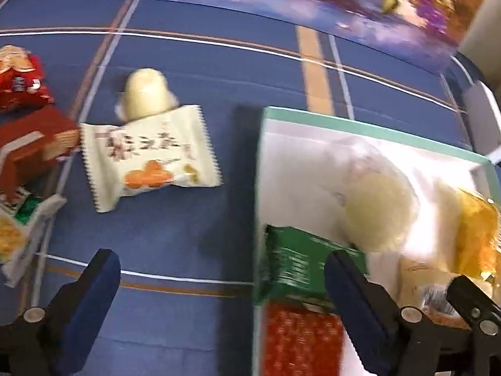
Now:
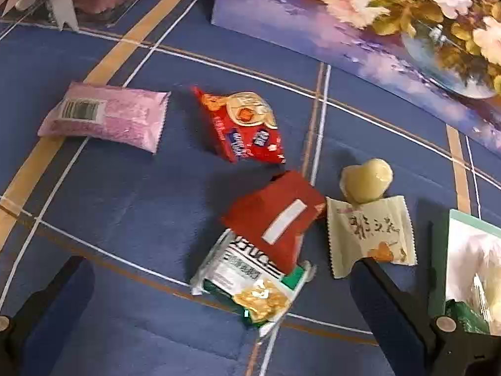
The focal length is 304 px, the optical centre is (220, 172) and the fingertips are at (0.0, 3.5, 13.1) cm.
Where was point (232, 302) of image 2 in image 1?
out of view
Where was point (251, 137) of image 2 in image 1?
[9, 86]
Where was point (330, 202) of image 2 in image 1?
[89, 128]
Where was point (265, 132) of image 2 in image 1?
[20, 78]
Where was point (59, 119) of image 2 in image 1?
out of view
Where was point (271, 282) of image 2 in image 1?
[6, 219]
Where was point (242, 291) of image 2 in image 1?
out of view
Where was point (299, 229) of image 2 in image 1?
[21, 158]
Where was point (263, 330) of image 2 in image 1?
[5, 269]
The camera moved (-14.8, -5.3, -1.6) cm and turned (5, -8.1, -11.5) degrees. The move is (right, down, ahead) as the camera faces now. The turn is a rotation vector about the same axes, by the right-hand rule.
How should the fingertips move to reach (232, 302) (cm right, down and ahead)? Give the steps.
Same point in image 1: out of view, so can't triangulate
Depth ~ 18.1 cm
Right of the camera ~ 0.8 cm
Down from the camera ~ 8.3 cm
Offset = (right, down, depth) - fingertips = (0.8, 8.3, 18.1) - (0.0, 3.5, 13.1) = (0.8, 4.8, 5.0) cm
Between the fingers? no
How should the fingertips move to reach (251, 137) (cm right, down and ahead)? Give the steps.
Same point in image 1: (9, 86)
Lens distortion: too large to triangulate
Depth ~ 21.7 cm
Right of the camera = (x - centre x) * depth / focal length = (251 - 220) * 21.7 / 304 = 2.2 cm
Down from the camera = (y - centre y) * depth / focal length = (137 - 172) * 21.7 / 304 = -2.5 cm
Offset = (right, down, depth) - fingertips = (2.2, -2.5, 21.7) - (0.0, 3.5, 13.1) = (2.2, -6.0, 8.6) cm
Between the fingers? no
